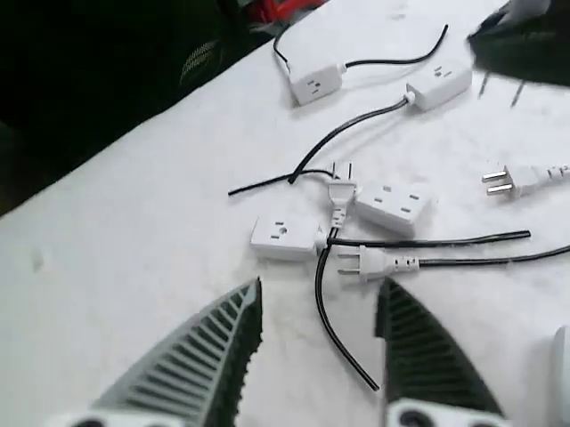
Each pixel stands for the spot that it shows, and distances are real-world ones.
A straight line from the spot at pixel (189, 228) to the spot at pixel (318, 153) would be 12.1 centimetres long.
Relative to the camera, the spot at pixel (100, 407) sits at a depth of 8.1 centimetres.
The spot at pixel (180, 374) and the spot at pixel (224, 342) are 1.4 centimetres apart.
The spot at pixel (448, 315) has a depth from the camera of 23.2 centimetres.
